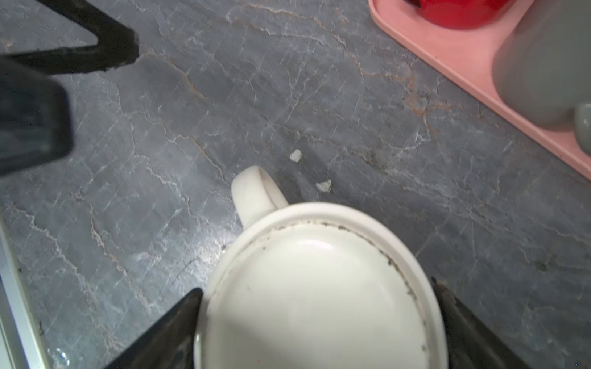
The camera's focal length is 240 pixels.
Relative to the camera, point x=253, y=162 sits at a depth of 184 mm.
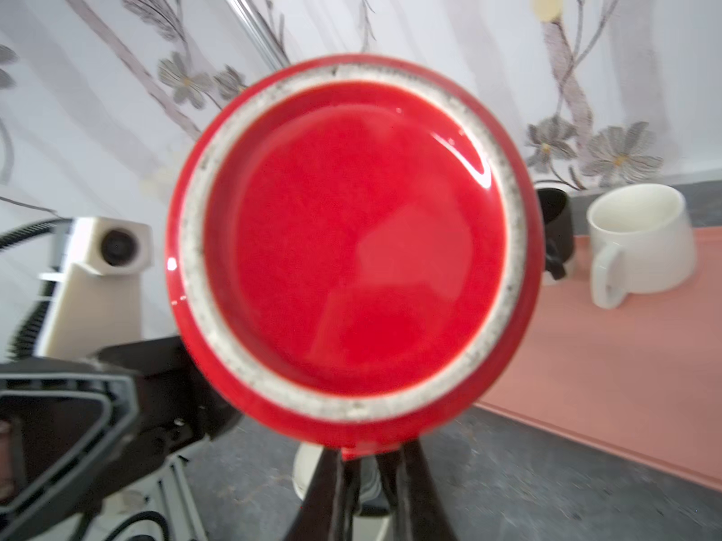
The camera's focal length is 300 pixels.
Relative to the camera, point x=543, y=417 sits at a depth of 320 mm.
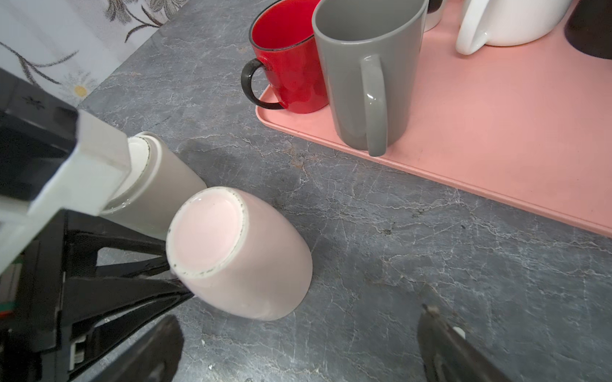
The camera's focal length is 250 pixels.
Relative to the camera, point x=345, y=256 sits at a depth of 219 mm.
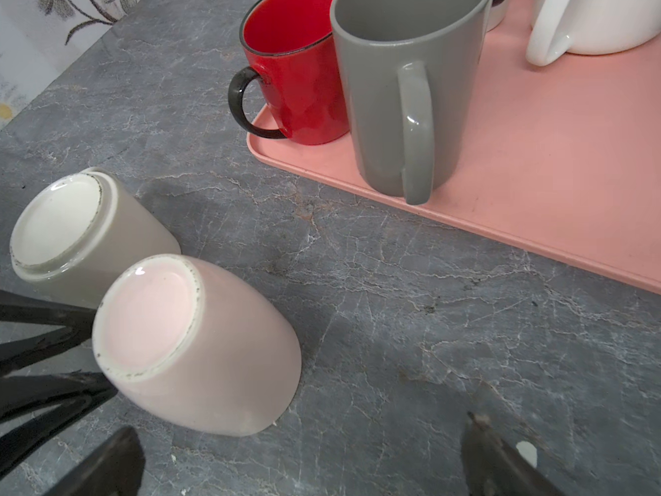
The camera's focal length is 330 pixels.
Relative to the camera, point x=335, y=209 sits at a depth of 269 mm.
